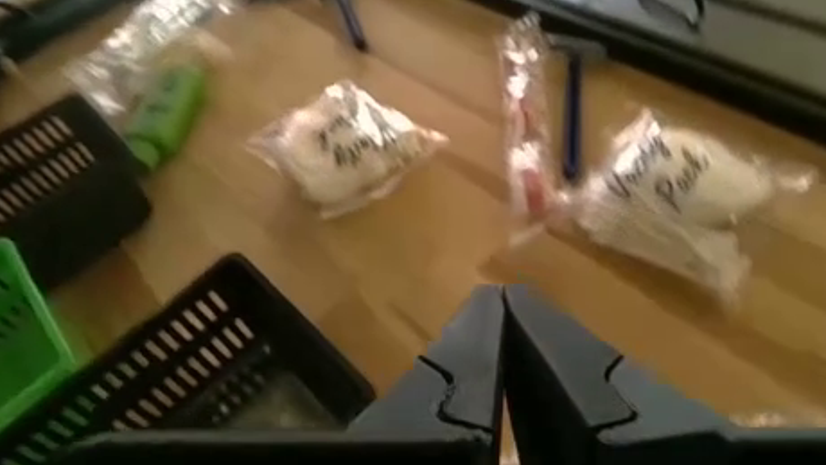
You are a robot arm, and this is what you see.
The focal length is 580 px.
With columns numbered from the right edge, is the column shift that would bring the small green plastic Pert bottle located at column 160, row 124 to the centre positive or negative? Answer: negative
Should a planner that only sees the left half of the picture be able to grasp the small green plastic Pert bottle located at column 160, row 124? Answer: yes
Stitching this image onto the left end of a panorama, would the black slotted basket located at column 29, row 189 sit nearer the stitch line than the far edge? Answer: no
